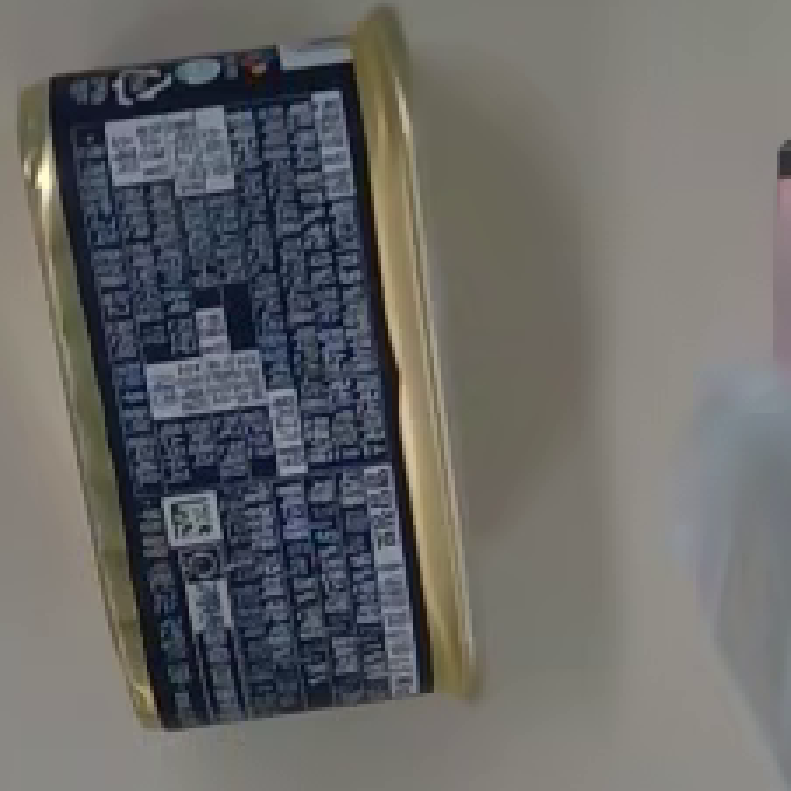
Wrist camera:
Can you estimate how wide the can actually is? 4.8 cm, roughly.
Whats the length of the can Approximately 9.0 cm.
